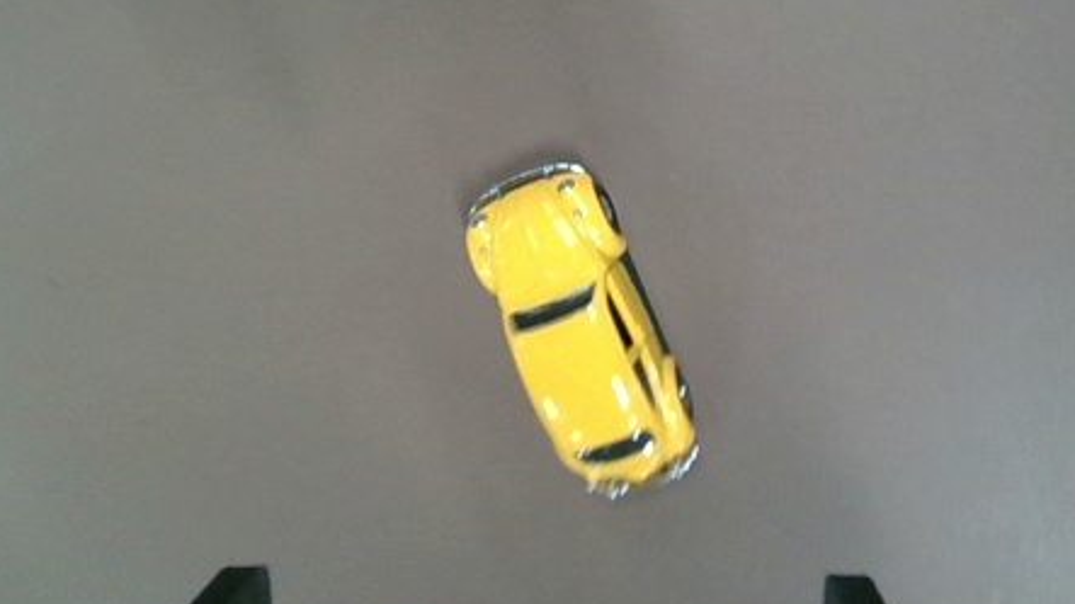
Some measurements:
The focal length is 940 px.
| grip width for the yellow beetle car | 4.7 cm. |
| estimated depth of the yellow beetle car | 28.9 cm. |
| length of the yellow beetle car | 11.0 cm. |
